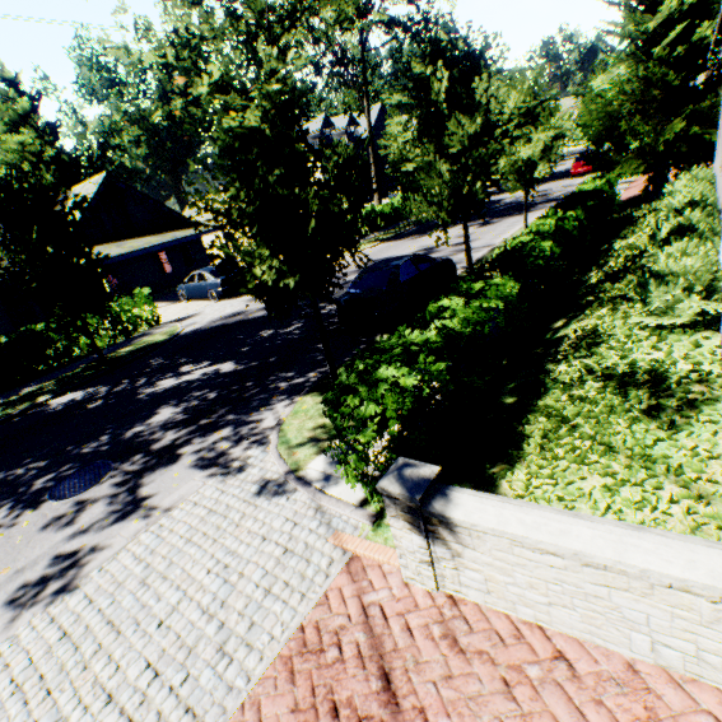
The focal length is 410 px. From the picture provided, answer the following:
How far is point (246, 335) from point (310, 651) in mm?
11533

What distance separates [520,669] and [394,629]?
1.14 metres

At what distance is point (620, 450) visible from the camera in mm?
4896

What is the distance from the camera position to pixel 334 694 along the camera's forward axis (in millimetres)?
3484

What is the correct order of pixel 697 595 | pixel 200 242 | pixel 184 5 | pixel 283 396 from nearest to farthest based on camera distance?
pixel 697 595 < pixel 283 396 < pixel 184 5 < pixel 200 242

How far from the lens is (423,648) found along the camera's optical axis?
11.8 feet

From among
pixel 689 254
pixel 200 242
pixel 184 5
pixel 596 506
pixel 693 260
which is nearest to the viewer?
pixel 596 506

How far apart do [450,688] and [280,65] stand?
7.84 meters

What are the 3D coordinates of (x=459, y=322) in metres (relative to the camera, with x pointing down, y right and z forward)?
(-0.61, 1.57, 6.65)

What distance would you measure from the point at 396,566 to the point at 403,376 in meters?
2.15

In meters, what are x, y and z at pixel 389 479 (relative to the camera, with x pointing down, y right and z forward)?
(1.10, 0.25, 3.79)

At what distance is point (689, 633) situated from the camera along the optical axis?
2.70 meters

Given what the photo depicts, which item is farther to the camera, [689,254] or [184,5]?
[184,5]

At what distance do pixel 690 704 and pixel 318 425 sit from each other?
580 centimetres

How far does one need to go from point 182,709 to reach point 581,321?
849cm

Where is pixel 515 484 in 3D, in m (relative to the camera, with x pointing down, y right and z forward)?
(1.51, 1.87, 5.02)

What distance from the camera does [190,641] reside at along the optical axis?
4.28 meters

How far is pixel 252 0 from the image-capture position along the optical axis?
1931 centimetres

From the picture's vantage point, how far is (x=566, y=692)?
2.99 m

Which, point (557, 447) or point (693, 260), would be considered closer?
point (557, 447)

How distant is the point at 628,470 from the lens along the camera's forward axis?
4562mm

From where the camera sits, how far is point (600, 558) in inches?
110

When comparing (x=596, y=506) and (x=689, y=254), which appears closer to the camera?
(x=596, y=506)
